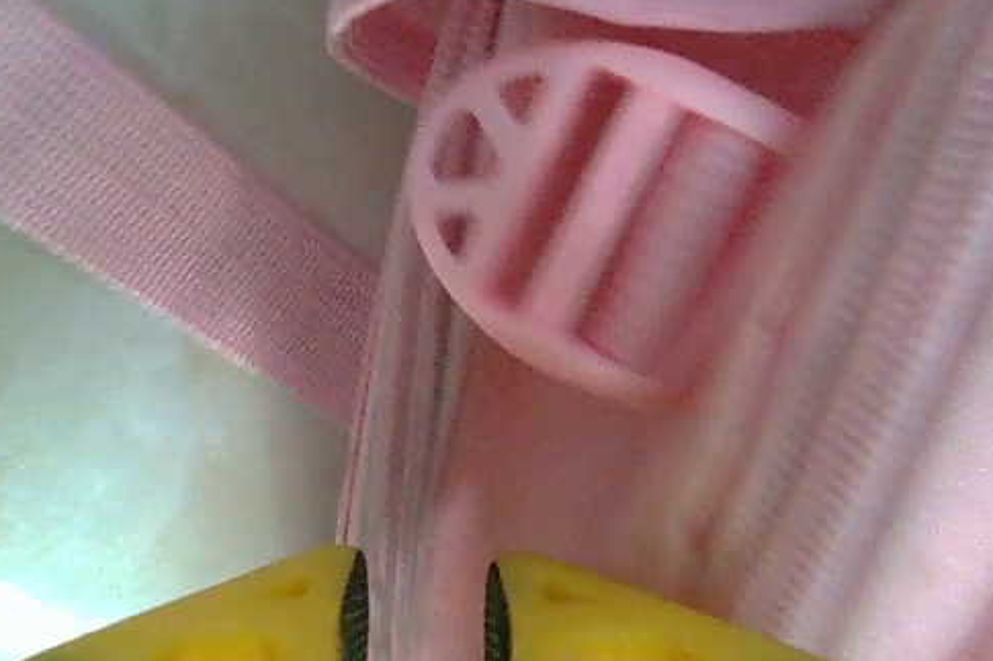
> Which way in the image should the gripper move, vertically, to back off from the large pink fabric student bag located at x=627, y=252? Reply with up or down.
Down.
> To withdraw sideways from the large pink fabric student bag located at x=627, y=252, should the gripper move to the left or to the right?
Left.
